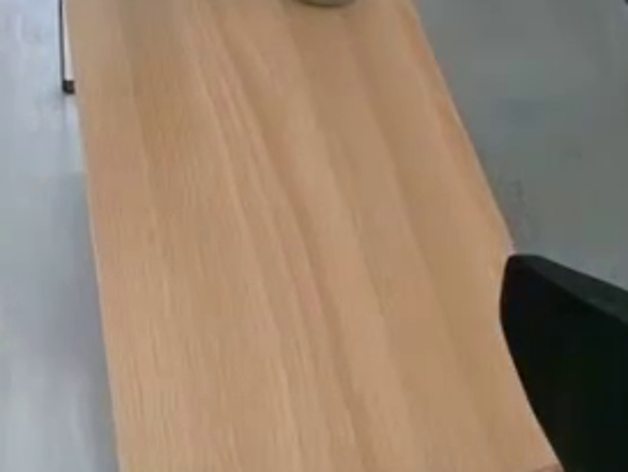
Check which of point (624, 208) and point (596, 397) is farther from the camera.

point (624, 208)

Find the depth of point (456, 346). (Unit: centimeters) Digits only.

35

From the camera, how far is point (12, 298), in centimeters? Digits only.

45

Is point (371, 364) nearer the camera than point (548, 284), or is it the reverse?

point (548, 284)

